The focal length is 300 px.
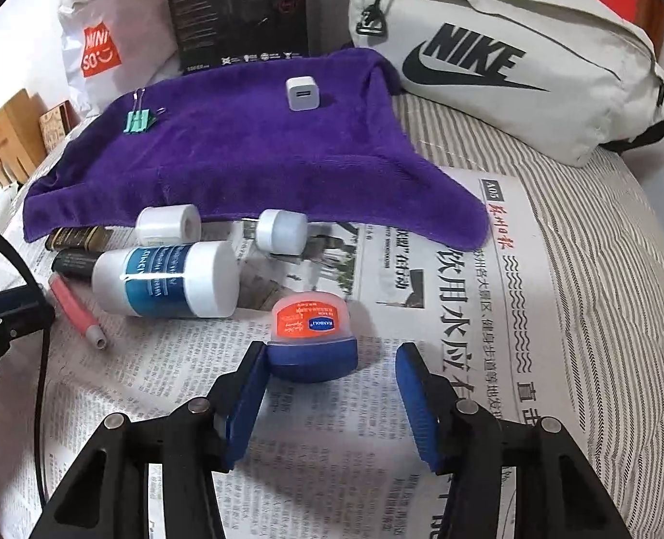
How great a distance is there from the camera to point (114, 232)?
17.8cm

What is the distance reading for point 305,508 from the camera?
0.284 feet

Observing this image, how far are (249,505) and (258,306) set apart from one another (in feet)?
0.307

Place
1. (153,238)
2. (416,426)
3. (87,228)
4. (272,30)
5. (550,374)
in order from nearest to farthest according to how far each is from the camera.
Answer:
(416,426)
(550,374)
(153,238)
(87,228)
(272,30)

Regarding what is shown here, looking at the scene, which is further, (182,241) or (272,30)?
(272,30)

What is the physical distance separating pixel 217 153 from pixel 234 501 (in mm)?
229

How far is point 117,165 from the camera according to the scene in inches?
8.77

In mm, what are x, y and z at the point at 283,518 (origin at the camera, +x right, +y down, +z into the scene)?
(-19, 97, 84)

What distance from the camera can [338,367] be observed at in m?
0.112

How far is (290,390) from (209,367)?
40 mm

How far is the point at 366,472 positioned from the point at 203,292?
98 mm

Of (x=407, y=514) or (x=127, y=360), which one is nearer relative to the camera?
(x=407, y=514)

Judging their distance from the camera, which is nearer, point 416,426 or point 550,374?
point 416,426

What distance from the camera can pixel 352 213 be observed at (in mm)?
163

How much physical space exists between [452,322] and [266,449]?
0.101 meters

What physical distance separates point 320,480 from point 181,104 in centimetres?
37.6

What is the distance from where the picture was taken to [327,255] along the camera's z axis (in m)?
0.159

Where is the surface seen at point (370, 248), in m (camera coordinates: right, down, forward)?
(0.021, -0.011, 0.160)

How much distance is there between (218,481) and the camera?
0.091 m

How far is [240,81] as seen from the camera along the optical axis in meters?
0.273

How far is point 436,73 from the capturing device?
9.13 inches

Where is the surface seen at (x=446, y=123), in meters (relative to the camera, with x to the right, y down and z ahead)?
(0.109, -0.139, 0.244)

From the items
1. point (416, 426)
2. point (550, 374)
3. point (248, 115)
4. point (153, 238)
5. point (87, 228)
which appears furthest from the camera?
point (248, 115)
